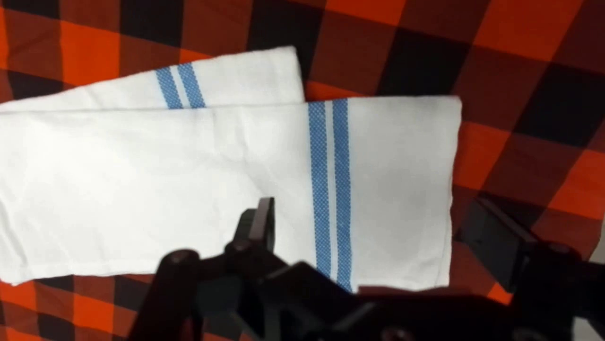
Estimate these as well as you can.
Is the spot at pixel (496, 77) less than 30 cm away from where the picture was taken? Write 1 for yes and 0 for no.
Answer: 1
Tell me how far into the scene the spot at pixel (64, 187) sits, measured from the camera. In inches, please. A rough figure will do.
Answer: 10 in
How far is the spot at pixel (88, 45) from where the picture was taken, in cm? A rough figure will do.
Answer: 22 cm
